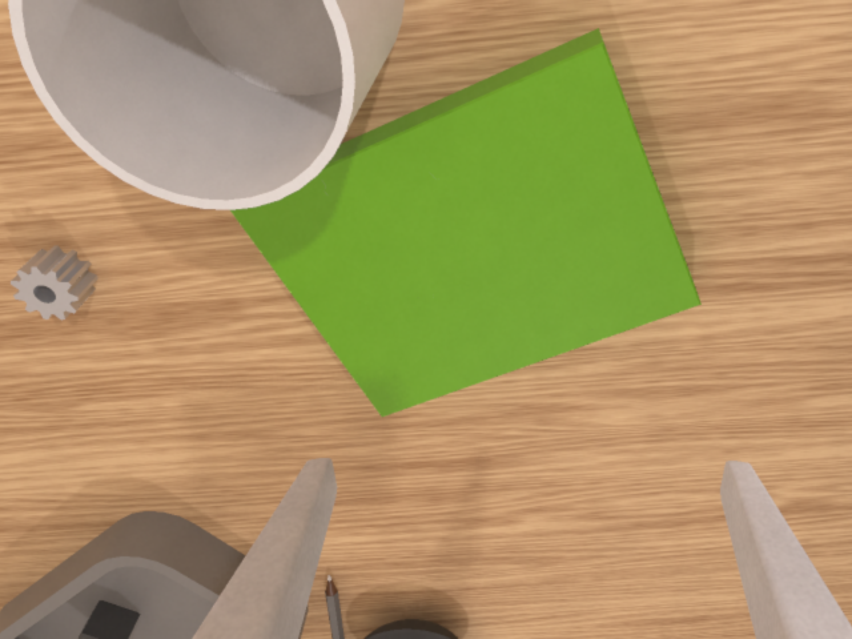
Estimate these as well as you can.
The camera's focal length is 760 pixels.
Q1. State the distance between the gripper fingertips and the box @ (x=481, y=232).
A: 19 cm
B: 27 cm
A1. A

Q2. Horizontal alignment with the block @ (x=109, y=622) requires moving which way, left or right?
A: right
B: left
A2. B

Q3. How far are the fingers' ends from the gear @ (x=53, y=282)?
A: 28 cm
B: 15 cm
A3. A

